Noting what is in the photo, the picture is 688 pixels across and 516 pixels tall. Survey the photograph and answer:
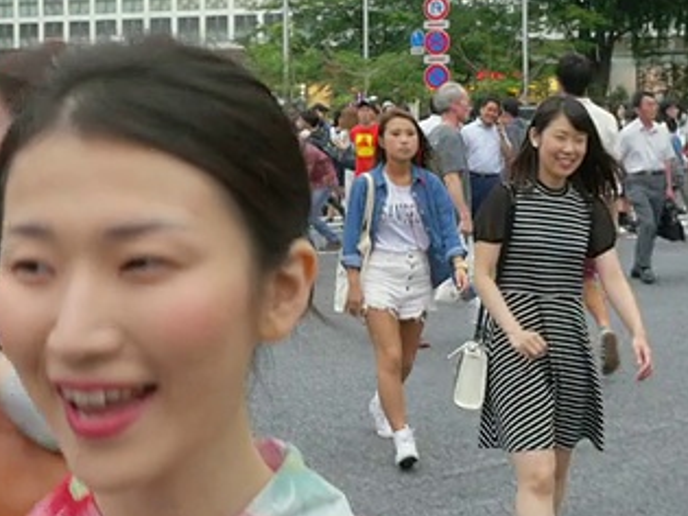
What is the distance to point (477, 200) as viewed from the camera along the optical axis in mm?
15623

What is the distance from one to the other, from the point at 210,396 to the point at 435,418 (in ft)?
24.9

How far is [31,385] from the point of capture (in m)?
1.40

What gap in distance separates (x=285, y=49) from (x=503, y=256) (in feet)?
164

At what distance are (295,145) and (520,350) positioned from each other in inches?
156

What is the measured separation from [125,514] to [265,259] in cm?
26

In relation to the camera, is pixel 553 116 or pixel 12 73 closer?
pixel 12 73

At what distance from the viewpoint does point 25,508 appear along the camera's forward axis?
7.91 feet

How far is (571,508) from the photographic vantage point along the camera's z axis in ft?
22.4

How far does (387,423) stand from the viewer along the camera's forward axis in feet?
26.9

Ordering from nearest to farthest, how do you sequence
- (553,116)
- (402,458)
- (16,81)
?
1. (16,81)
2. (553,116)
3. (402,458)

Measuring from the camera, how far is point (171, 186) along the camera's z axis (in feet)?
4.48

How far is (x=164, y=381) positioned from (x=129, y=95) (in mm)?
257

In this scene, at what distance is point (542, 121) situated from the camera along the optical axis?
559cm

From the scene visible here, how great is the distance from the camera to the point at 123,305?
1313mm

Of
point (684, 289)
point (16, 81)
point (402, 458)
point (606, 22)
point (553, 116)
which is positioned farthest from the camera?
point (606, 22)

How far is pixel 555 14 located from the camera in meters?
46.1

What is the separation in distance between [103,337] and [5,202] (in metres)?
0.20

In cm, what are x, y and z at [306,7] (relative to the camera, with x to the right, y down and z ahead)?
(-140, -942, 6128)

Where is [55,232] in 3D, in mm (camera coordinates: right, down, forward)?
(-240, -21, 1347)

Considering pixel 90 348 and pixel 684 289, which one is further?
pixel 684 289

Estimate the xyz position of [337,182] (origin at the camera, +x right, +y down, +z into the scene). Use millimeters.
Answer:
(-86, -980, 21169)

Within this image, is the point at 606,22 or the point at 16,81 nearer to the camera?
the point at 16,81
